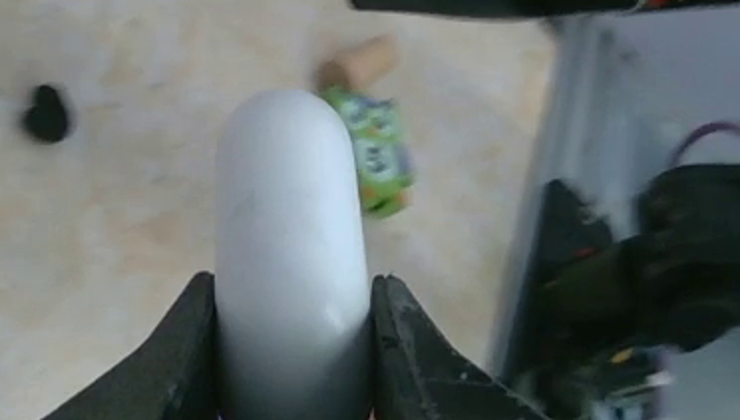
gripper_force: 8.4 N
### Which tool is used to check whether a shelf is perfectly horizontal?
A spirit level

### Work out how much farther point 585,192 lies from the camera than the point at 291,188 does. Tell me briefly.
521 millimeters, approximately.

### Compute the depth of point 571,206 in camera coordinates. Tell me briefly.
Estimated at 614 millimeters.

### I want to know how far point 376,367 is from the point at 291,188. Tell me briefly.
Roughly 30 millimeters in a straight line.

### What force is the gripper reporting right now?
The gripper is reporting a force of 8.4 N.

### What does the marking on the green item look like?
It looks like a cartoon owl with big eyes and a pale belly.

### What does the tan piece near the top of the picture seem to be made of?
Wood or cork, by its look

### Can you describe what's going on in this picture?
Two dark gripper fingers are holding a smooth white object with a rounded end above a pale, mottled surface. A bright green item, a tan cylinder-like piece and a small black object lie on the surface. Dark equipment is visible off to the right, and much of the background is blurry.

